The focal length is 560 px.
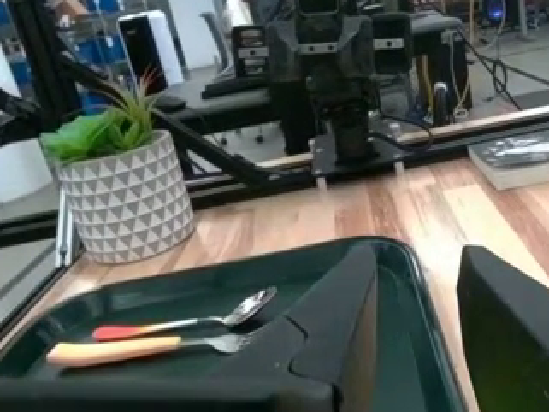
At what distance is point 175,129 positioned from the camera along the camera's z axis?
78.0 cm

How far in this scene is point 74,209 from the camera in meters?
0.69

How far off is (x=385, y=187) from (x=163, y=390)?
2.262 feet

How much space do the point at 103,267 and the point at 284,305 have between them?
0.29m

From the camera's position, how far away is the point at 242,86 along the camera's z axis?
1.37 meters

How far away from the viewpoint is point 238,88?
1.38 meters

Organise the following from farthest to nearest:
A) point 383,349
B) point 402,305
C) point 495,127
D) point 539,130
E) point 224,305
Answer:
point 495,127
point 539,130
point 224,305
point 402,305
point 383,349

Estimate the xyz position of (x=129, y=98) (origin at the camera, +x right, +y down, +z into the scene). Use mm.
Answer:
(-175, -134, 715)

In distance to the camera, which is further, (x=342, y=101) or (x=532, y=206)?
(x=342, y=101)

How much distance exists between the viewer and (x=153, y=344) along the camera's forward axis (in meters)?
0.47

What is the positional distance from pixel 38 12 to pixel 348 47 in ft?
1.40

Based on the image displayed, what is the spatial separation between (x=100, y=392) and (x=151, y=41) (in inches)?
90.37

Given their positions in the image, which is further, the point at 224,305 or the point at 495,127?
the point at 495,127

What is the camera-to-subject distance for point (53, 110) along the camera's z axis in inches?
30.52

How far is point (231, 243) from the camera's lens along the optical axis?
0.66m

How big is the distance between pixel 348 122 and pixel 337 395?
70.4 centimetres

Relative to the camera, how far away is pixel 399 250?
478 millimetres

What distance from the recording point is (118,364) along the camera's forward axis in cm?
47.6

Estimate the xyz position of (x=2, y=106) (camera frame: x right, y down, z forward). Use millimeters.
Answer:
(-341, -128, 766)

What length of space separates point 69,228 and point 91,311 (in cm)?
23.5

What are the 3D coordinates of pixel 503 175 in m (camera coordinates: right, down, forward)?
(0.267, -0.035, 0.611)

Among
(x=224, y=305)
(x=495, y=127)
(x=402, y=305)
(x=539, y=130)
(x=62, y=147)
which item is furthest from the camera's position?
(x=495, y=127)

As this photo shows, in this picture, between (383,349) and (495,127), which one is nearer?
(383,349)
